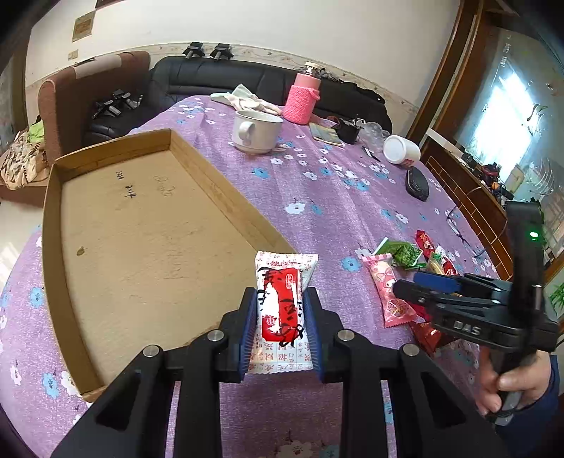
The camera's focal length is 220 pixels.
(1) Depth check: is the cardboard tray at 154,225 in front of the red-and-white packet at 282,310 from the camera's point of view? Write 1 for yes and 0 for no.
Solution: 0
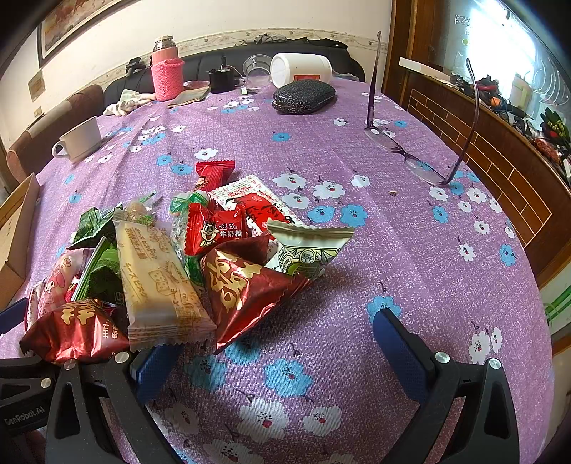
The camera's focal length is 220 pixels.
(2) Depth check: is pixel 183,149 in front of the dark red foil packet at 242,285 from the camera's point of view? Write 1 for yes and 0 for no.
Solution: 0
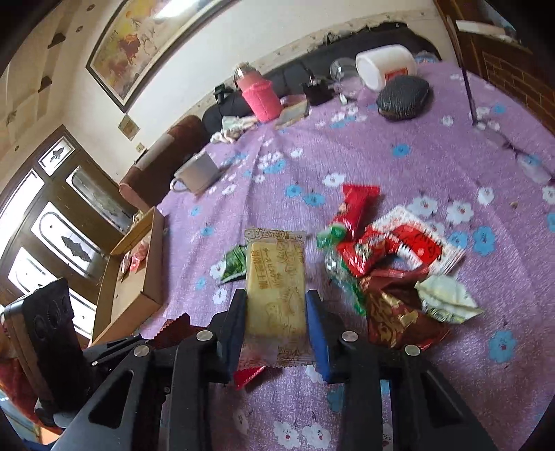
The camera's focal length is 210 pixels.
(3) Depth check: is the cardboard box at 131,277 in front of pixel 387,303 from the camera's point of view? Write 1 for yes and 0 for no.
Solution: 0
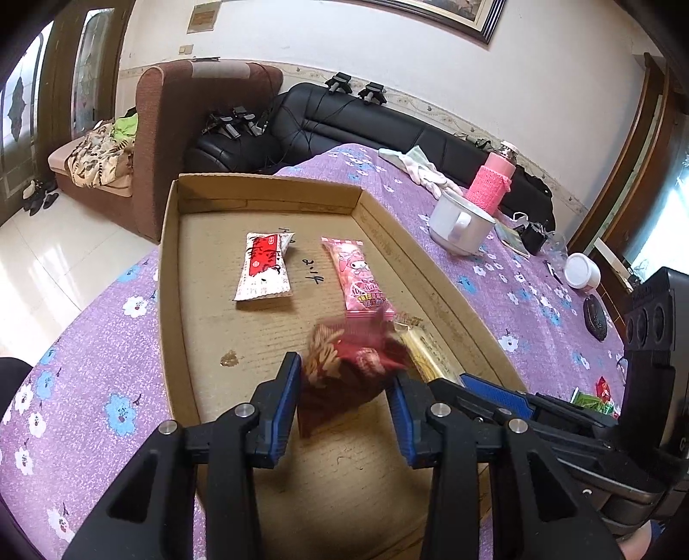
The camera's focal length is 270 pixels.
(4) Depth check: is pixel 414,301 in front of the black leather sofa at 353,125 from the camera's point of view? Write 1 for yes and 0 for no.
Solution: 1
